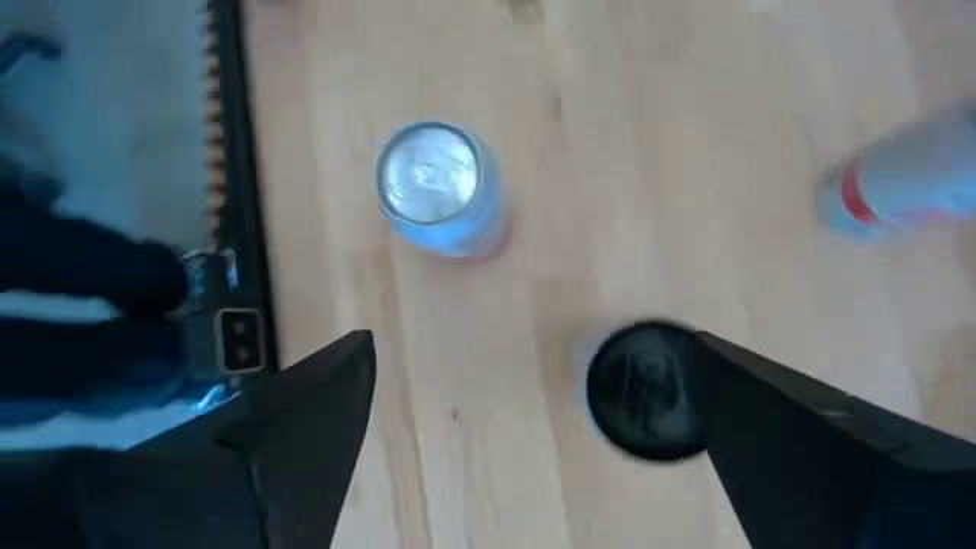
- Which piece, left or right, would the slim silver beverage can at pixel (x=438, y=177) land in if the picture were sliced top to bottom at a point between the red-and-silver can at pixel (x=903, y=188) and the slim silver beverage can at pixel (x=438, y=177)?
- Left
- Project the centers of the red-and-silver can at pixel (x=903, y=188) and the slim silver beverage can at pixel (x=438, y=177) onto the image's horizontal axis. Which end of the resulting interval, left or right, comes from the slim silver beverage can at pixel (x=438, y=177)?
- Left
